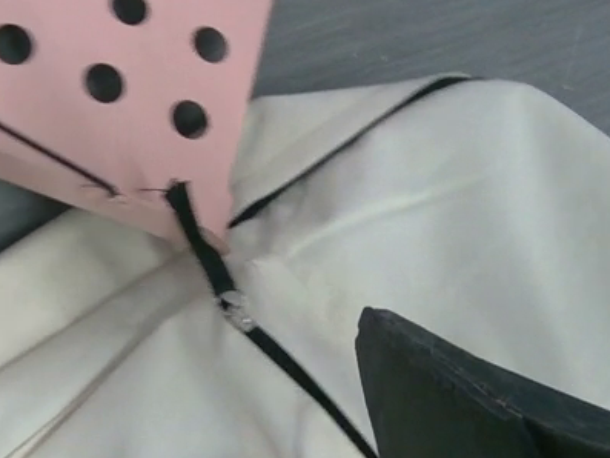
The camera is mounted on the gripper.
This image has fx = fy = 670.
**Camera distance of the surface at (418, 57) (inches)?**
Measured from the camera, the surface at (418, 57) is 17.1 inches away.

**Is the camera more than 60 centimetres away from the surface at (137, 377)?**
No

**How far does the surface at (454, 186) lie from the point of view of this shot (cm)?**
Along the camera's viewing axis, the surface at (454, 186) is 32.9 centimetres out.

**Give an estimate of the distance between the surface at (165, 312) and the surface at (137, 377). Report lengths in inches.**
The distance from the surface at (165, 312) to the surface at (137, 377) is 1.2 inches.

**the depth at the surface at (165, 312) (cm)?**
The distance between the lens and the surface at (165, 312) is 27.3 centimetres.

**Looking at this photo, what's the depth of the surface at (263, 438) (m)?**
The surface at (263, 438) appears at a camera distance of 0.257 metres.

